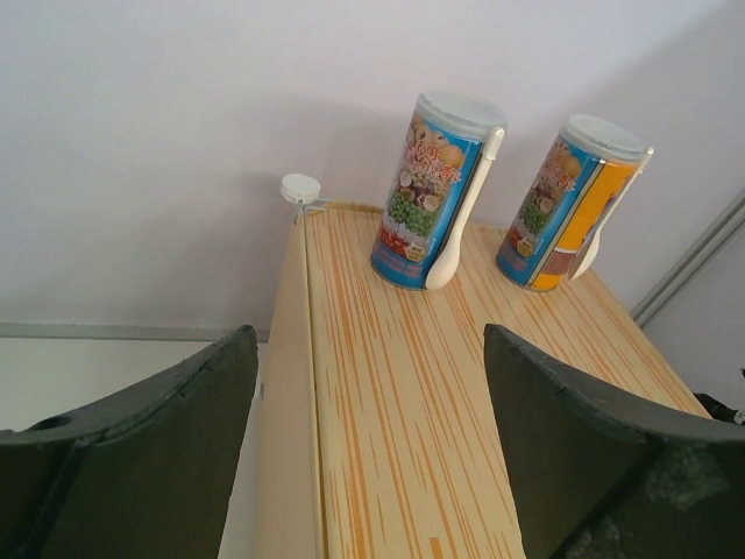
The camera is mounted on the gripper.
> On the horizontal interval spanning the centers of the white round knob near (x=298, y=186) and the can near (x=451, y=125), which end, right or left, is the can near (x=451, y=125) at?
right
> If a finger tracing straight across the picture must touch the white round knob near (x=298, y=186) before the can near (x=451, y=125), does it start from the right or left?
left
